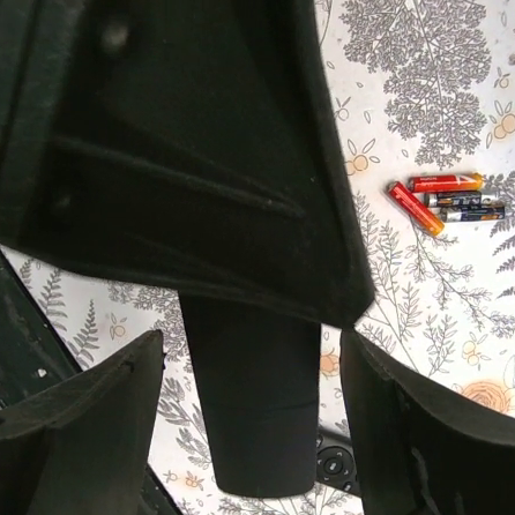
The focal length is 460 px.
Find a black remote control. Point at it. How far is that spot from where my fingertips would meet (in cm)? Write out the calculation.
Where the fingertips would meet: at (251, 340), depth ≈ 14.9 cm
Black remote control: at (336, 462), depth ≈ 32.1 cm
Ahead = object depth - fingertip depth = 32.1 - 14.9 = 17.2 cm
Right of the fingertips ≈ 5.9 cm
Down from the fingertips ≈ 10.9 cm
Straight-line distance = √(ahead² + right² + down²) = √(17.2² + 5.9² + 10.9²) = 21.2 cm
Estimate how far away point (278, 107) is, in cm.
8.0
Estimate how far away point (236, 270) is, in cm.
9.8
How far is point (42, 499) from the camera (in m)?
0.064
